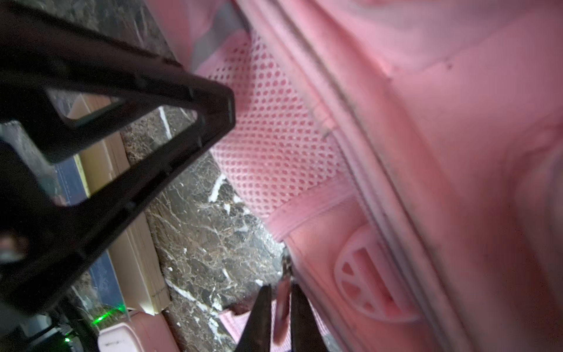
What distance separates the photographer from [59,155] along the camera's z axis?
100 mm

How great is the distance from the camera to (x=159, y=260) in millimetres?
182

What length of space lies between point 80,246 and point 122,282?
16.7 cm

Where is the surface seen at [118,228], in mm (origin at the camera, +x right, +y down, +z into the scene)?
(-48, 13, 58)

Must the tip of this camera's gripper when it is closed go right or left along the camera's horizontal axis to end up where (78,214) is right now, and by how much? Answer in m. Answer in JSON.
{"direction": "left", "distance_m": 0.056}

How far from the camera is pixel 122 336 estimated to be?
0.578 feet

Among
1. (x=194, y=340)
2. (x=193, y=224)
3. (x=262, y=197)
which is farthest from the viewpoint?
(x=194, y=340)

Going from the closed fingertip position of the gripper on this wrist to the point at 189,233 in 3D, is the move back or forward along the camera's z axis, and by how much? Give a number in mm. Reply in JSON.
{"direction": "forward", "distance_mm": 63}

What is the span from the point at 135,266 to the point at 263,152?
16.8 cm

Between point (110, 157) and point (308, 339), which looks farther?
point (110, 157)

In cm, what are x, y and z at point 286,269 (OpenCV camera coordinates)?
(0.3, 3.7, 9.0)

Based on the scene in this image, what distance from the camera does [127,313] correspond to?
185mm

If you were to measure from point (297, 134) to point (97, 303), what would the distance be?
36.2cm

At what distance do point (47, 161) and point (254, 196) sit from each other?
109 mm

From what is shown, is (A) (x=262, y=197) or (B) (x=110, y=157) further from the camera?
(B) (x=110, y=157)

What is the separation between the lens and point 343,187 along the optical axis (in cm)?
7.2

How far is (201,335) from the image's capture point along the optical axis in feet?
0.57

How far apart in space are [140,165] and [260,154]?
0.135 ft

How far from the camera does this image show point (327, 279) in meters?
0.08

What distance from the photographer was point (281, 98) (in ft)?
0.25

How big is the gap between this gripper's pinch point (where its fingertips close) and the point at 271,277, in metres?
0.04

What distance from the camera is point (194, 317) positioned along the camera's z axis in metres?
0.17

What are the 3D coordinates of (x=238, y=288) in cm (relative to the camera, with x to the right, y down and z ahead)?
(-2.9, 7.2, 14.3)

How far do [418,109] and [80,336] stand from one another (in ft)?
1.54

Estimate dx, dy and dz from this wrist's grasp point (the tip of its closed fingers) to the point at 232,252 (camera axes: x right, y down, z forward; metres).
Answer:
(-0.032, -0.005, 0.045)

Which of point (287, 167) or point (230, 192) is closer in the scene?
point (287, 167)

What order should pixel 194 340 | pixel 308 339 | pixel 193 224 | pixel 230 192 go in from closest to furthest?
pixel 308 339
pixel 230 192
pixel 193 224
pixel 194 340
